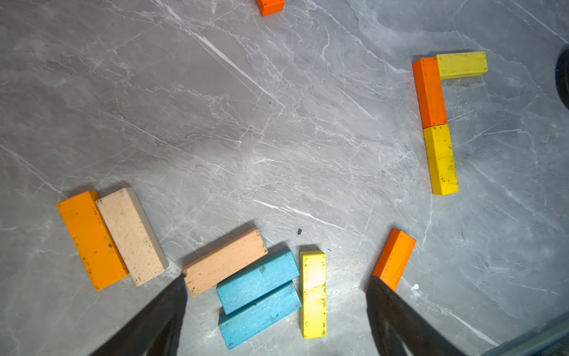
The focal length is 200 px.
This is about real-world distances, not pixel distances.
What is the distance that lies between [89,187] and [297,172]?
8.75 inches

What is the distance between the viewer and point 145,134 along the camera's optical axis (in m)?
0.217

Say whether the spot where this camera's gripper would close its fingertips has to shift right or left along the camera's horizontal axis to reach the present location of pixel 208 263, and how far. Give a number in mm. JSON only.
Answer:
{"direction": "left", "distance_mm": 74}

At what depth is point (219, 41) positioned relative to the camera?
0.236m

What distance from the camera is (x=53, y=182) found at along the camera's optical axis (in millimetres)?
198

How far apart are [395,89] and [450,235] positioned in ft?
0.706

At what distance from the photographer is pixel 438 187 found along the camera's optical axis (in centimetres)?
27.8

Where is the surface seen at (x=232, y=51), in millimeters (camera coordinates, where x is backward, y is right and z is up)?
(-239, -55, 139)

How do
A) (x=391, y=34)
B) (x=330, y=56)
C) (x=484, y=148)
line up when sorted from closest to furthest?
(x=330, y=56), (x=391, y=34), (x=484, y=148)

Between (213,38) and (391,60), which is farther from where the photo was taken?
(391,60)

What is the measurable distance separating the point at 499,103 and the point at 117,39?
542 mm

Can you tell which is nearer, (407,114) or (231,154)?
(231,154)

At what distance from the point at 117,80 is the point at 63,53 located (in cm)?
5.5

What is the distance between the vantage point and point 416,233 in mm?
280

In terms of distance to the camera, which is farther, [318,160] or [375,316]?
[318,160]

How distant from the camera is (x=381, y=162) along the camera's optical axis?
273mm

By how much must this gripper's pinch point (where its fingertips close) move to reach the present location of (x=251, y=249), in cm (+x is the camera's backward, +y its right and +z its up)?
(-12.4, -3.0, -2.6)

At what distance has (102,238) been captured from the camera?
19.2 cm

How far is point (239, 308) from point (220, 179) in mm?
135

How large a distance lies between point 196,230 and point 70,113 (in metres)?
0.170

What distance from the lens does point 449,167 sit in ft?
0.910

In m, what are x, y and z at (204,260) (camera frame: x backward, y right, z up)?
(-0.210, -0.078, -0.085)

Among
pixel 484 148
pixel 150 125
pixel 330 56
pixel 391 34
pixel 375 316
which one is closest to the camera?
pixel 375 316

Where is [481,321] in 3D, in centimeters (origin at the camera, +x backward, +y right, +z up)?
(-29.7, 30.3, -20.4)

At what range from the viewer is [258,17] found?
9.70 inches

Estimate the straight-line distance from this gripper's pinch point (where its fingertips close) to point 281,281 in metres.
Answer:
0.143

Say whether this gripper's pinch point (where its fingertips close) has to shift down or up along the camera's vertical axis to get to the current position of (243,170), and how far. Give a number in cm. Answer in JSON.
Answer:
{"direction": "up", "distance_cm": 5.6}
